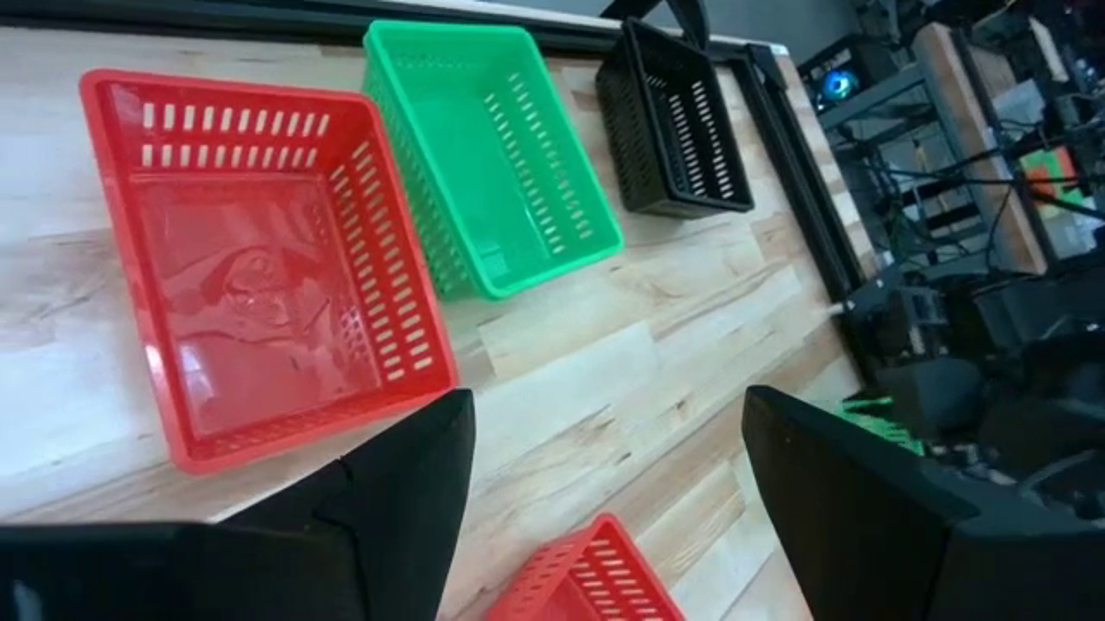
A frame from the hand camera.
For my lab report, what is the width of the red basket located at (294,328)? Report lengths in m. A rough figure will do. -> 0.11 m.
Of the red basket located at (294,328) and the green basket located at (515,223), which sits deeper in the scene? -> The green basket.
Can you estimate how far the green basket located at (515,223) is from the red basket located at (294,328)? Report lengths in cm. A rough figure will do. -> 16 cm.
